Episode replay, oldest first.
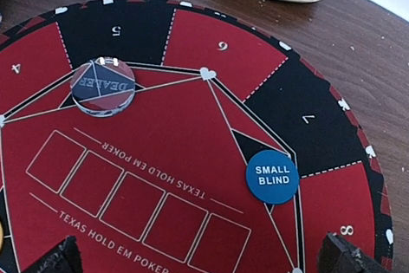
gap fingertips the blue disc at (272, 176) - 158 millimetres
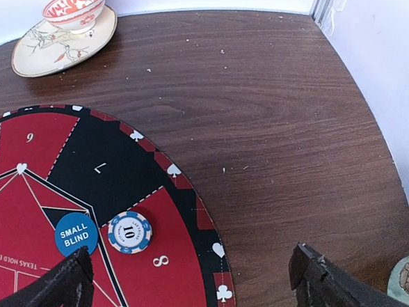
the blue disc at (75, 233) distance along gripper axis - 83 millimetres
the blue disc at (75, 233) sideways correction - 114 millimetres left
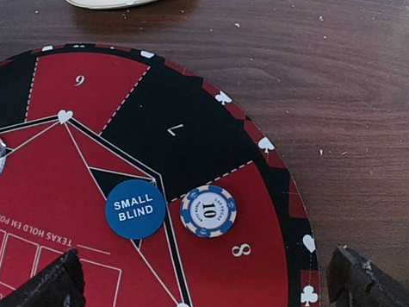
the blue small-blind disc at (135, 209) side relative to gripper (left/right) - left
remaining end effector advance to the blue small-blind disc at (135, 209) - 104 millimetres
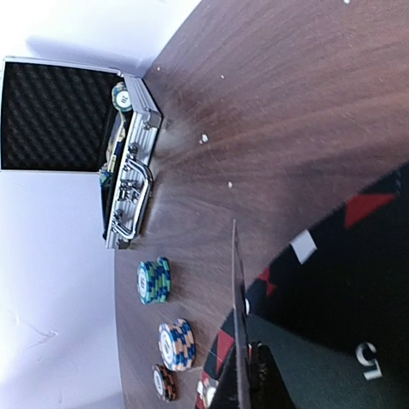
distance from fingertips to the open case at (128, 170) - 275 millimetres
